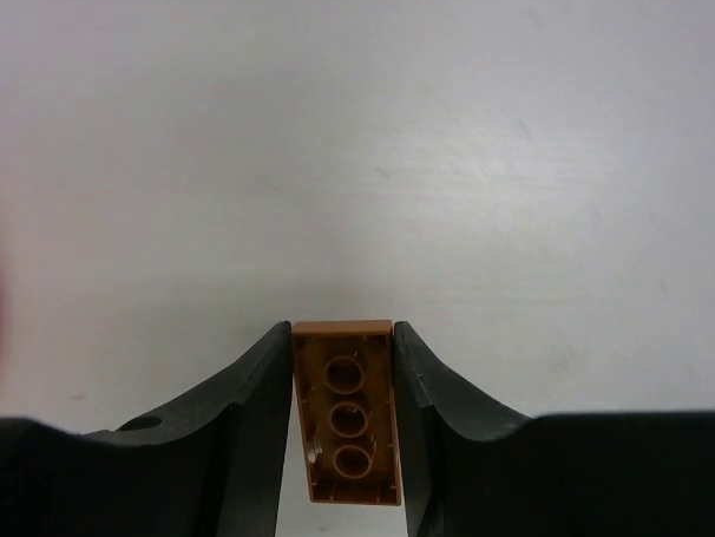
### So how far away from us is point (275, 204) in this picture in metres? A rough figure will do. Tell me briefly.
Its depth is about 0.20 m.

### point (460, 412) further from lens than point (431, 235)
no

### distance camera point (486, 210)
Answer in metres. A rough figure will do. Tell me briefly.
That's 0.19 m.

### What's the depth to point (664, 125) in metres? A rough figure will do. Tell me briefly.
Close to 0.19 m.

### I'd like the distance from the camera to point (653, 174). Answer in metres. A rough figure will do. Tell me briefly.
Approximately 0.19 m.

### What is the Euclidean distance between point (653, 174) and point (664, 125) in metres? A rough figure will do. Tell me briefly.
I get 0.02 m.

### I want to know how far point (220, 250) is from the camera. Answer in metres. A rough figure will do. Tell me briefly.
Around 0.20 m.

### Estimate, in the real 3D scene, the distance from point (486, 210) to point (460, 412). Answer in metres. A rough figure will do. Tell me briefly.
Around 0.13 m.

